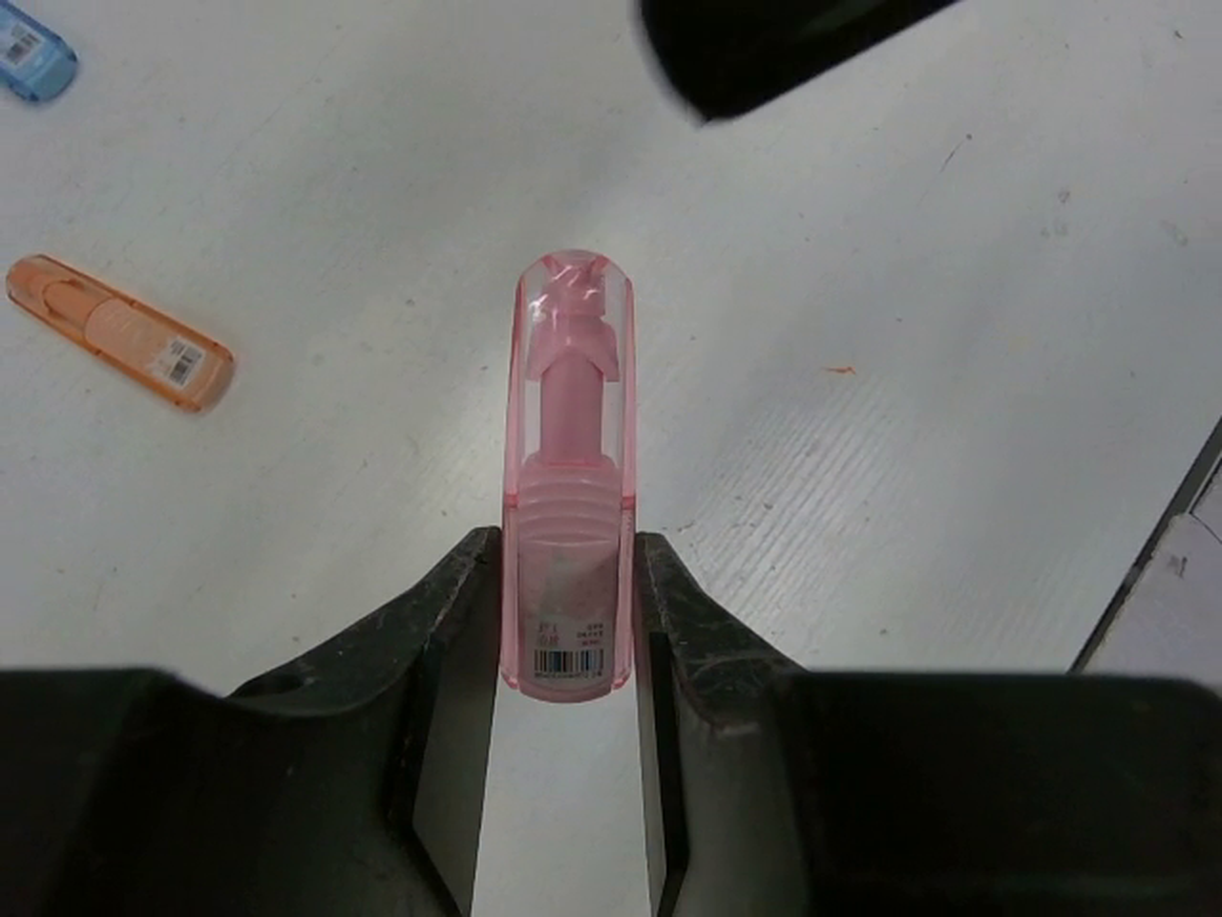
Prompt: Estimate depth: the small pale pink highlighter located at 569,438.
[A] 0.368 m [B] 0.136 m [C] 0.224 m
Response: [B] 0.136 m

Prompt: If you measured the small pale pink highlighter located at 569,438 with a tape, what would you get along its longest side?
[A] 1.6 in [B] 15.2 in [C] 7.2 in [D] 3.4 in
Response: [D] 3.4 in

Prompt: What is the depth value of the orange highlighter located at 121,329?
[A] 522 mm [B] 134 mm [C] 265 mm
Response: [C] 265 mm

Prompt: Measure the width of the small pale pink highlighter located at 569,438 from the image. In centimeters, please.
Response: 2.4 cm

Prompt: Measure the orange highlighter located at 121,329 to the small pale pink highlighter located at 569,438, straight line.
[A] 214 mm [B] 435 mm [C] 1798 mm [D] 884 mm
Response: [A] 214 mm

